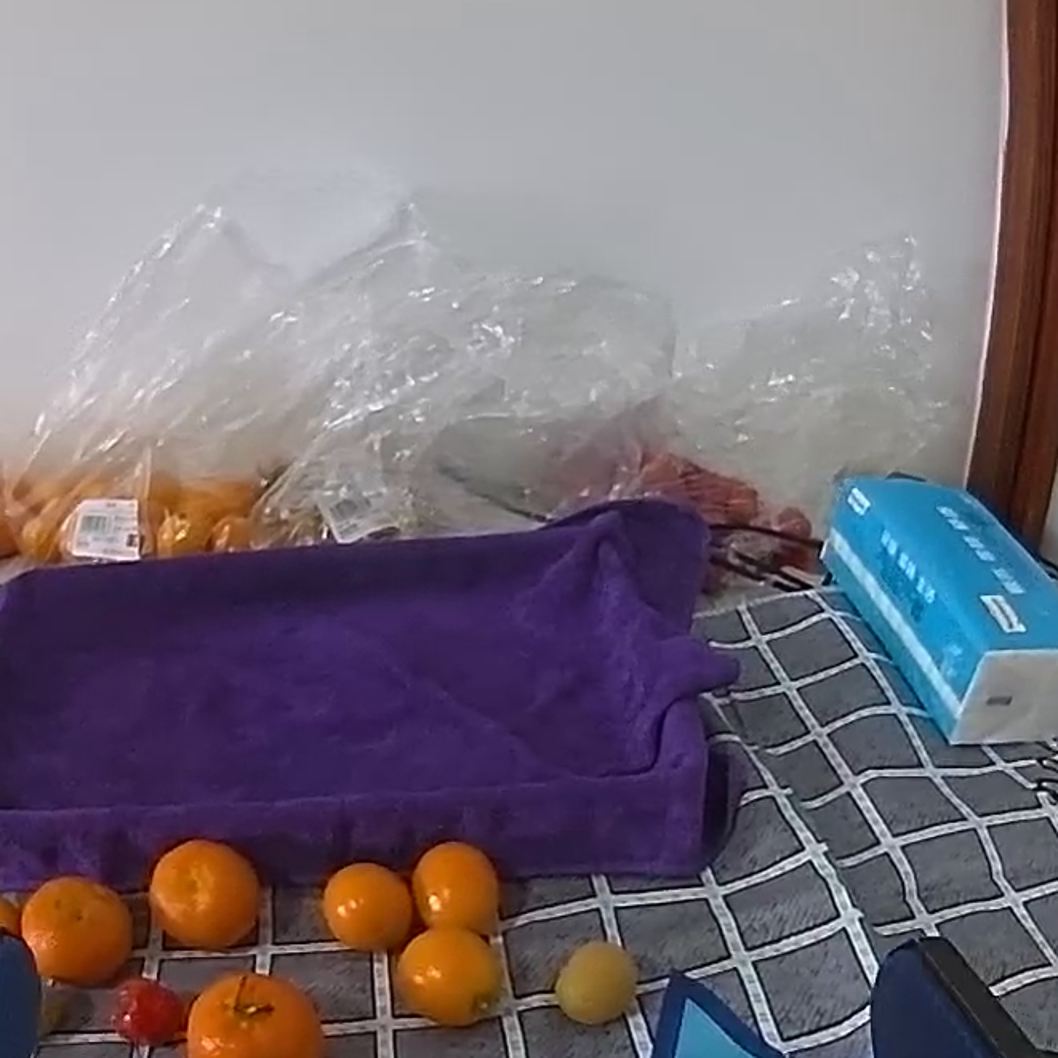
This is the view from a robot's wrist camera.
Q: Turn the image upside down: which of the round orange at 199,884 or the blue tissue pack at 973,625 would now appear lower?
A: the blue tissue pack
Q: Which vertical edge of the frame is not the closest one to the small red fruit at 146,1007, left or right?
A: right
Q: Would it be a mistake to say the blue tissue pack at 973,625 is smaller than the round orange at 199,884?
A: yes
